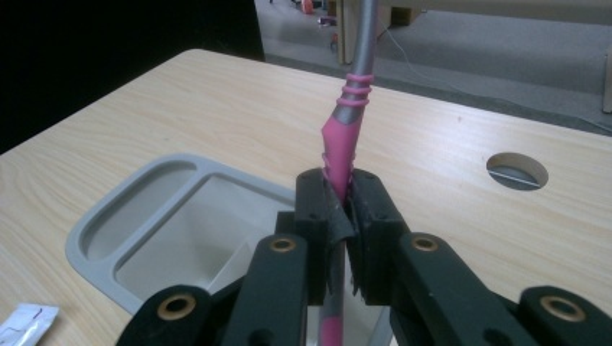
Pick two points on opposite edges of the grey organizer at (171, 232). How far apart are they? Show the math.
Actual size: about 7.7 cm
Edges: (119, 303), (223, 164)
Size in pixels = sqrt((223 - 119)^2 + (303 - 164)^2) = 174 px
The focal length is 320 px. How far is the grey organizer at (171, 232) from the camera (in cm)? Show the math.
Depth = focal length * actual size / size in pixels = 320 * 7.7 / 174 = 14.2 cm
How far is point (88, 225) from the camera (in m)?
0.152
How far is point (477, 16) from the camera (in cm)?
194.0
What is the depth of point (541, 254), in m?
0.230
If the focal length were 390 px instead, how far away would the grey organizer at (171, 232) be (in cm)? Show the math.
Depth = focal length * actual size / size in pixels = 390 * 7.7 / 174 = 17.3 cm
